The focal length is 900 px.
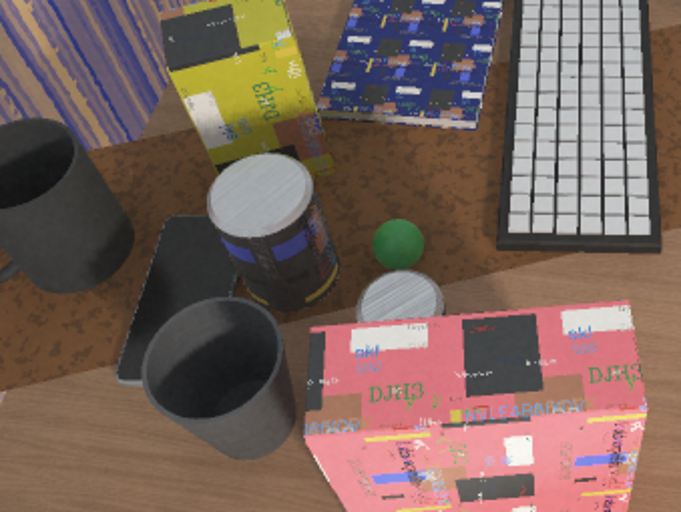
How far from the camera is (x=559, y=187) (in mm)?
711

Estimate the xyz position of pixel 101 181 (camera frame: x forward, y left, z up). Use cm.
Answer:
(73.5, 17.9, 5.9)

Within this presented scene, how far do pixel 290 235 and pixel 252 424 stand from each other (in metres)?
0.129

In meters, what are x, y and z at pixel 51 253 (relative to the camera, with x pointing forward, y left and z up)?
(0.723, 0.210, 0.003)

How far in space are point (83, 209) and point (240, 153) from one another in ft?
0.400

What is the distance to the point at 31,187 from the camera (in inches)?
30.63

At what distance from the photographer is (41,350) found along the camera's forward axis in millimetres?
742

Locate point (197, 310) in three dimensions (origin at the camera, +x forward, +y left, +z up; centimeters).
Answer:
(62.3, 9.1, -3.4)

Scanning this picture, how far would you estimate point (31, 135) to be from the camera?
73.9cm

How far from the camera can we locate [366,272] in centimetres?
72.3

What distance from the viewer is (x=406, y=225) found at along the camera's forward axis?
2.280ft

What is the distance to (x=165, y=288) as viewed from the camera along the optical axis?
74.2cm

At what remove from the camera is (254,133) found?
2.391ft

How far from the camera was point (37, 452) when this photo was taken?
69.5cm
